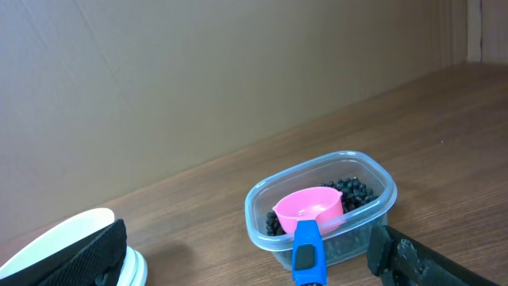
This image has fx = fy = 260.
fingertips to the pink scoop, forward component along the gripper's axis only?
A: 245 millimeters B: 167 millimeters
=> B: 167 millimeters
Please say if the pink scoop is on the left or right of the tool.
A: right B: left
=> A: right
